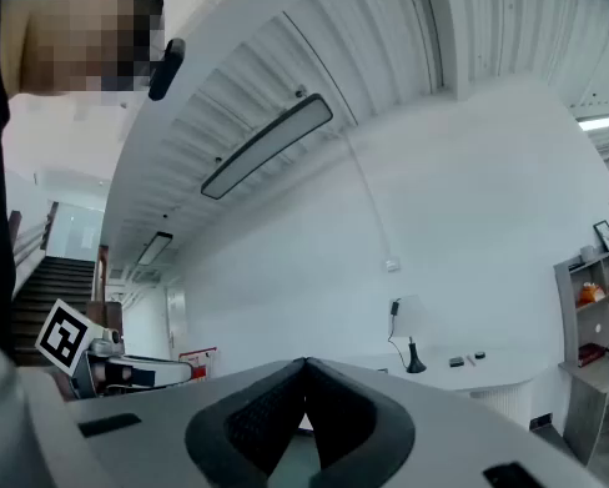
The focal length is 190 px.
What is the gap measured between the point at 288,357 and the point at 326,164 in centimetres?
171.8

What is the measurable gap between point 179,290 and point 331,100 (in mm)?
3385

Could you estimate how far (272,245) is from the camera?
5.804 feet

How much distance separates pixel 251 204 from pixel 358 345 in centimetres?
176.9

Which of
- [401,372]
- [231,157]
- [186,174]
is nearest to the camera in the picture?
[401,372]

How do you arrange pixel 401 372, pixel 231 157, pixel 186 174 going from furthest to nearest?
1. pixel 186 174
2. pixel 231 157
3. pixel 401 372

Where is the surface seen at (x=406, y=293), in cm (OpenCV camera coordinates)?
(64.4, 30.3, 106.8)

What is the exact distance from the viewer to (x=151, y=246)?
212.0cm

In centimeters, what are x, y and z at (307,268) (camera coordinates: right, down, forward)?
(2.5, 20.0, 150.6)

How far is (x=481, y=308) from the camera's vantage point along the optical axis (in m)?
0.799

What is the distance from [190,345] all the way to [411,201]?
10.881 feet

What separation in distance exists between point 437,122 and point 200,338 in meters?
3.509

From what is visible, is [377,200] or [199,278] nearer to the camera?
[377,200]

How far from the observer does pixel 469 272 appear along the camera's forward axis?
0.884 meters

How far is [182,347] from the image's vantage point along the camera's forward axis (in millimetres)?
2531

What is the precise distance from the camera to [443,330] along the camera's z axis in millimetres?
889

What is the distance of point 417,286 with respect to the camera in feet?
3.416

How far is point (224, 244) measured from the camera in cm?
224.7

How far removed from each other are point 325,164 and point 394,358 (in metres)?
1.598

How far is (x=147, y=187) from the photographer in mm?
1646

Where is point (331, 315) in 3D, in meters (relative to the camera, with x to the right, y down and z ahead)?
(0.199, 0.523, 1.311)

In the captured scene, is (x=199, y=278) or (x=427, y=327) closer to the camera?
(x=427, y=327)

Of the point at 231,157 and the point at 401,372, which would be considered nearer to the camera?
the point at 401,372
